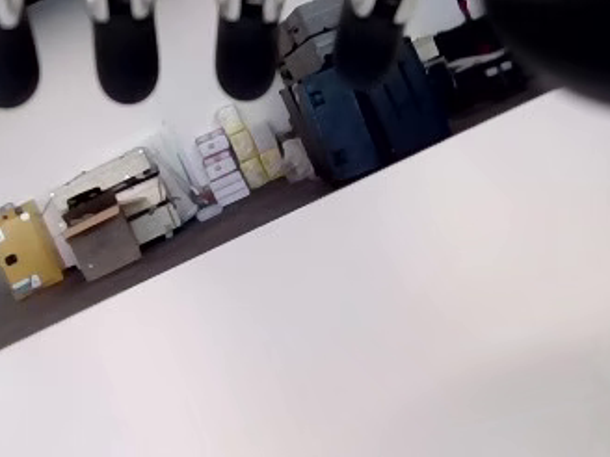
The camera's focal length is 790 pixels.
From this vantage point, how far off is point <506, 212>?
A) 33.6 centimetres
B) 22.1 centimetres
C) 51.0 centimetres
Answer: A)
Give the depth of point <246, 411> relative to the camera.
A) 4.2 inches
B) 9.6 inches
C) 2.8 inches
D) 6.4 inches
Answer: B)
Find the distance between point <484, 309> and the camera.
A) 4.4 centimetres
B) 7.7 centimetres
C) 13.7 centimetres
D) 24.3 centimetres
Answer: D)
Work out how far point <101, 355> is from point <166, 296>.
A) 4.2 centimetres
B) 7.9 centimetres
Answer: B)
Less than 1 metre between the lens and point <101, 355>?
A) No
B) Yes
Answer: B)
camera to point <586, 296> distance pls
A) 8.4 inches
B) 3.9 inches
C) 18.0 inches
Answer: A)
